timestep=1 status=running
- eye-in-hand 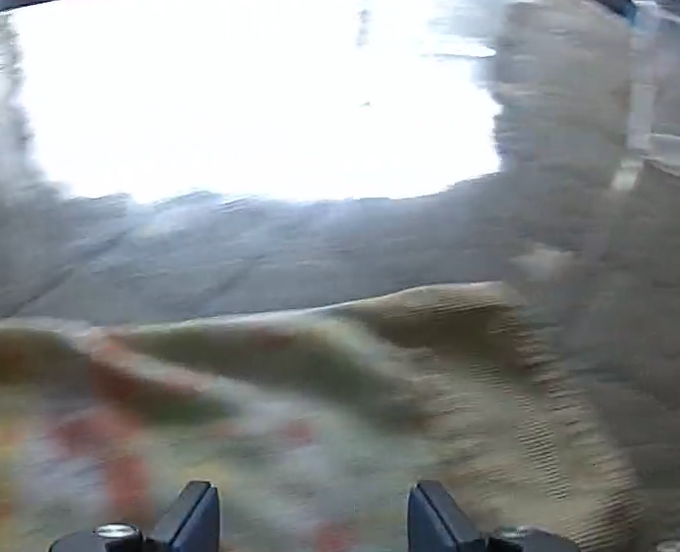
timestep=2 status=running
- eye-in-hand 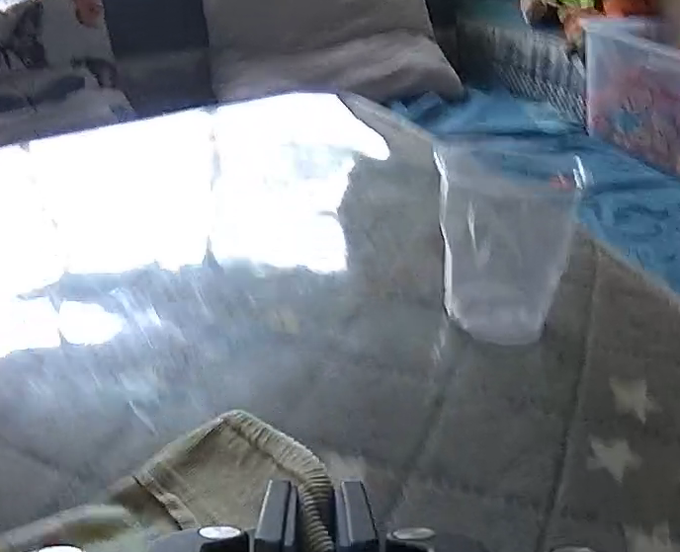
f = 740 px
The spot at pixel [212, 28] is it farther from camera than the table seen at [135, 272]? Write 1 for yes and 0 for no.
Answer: 1
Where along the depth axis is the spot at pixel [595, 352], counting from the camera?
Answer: The camera is 319 mm from the spot at pixel [595, 352].
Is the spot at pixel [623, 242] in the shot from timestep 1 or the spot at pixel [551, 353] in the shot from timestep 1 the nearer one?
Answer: The spot at pixel [551, 353] in the shot from timestep 1 is in front.
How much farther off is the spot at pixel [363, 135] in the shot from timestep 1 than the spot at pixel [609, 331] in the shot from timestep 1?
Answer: Depth difference is 110 mm.
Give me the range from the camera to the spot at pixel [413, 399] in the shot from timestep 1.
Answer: 207 mm or so.
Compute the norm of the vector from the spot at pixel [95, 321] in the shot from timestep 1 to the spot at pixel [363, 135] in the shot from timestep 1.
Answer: The distance is about 164 mm.
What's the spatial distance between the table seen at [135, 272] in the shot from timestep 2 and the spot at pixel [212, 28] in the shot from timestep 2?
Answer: 1554 mm or so.
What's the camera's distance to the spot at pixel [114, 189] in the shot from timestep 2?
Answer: I'd estimate 484 mm.
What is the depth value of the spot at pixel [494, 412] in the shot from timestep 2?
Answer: Its depth is about 283 mm.
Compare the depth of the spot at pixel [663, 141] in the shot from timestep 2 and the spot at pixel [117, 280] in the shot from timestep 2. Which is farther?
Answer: The spot at pixel [663, 141] in the shot from timestep 2 is the more distant one.
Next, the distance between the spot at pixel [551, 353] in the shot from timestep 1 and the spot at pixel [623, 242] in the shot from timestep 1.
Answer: The distance is about 79 mm.
